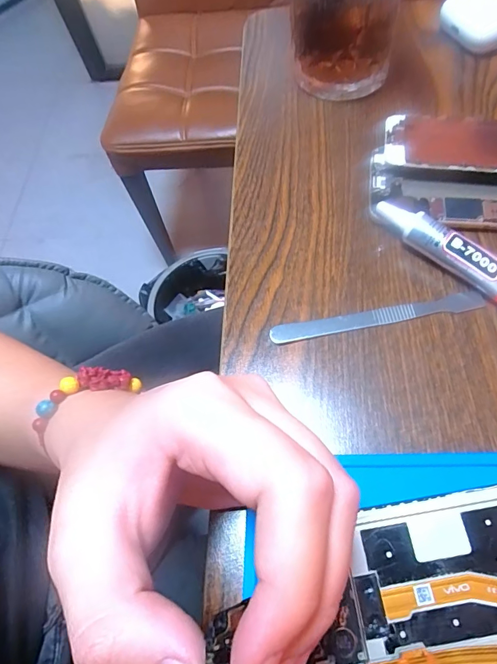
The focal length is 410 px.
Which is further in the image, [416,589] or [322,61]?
[322,61]

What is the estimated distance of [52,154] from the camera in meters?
1.653

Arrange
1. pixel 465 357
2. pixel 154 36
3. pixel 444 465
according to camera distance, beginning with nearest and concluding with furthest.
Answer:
1. pixel 444 465
2. pixel 465 357
3. pixel 154 36

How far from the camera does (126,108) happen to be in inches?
33.71

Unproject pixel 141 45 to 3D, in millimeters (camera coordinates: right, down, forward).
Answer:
(-230, -631, 970)

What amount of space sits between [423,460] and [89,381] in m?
0.166

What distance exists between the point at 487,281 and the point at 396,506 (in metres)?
0.131

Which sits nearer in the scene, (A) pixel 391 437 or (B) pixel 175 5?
(A) pixel 391 437

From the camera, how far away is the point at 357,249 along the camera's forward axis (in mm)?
249

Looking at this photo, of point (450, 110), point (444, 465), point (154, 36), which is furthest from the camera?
point (154, 36)

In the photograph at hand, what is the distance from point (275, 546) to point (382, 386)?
5.22 inches

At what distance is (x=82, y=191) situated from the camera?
5.048 feet

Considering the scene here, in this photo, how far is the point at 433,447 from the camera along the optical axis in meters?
0.188

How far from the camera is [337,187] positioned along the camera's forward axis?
275 millimetres

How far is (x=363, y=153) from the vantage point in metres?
0.283

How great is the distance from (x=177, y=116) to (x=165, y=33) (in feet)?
0.894

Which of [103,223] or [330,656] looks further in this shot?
[103,223]

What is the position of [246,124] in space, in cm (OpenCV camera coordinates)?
(0.0, -15.3, 31.3)

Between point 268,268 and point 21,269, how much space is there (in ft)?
1.363

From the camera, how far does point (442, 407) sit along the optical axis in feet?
0.643

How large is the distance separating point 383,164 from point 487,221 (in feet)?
0.250

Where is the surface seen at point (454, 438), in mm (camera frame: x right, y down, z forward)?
(101, 52, 188)

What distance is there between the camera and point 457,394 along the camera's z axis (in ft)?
0.649
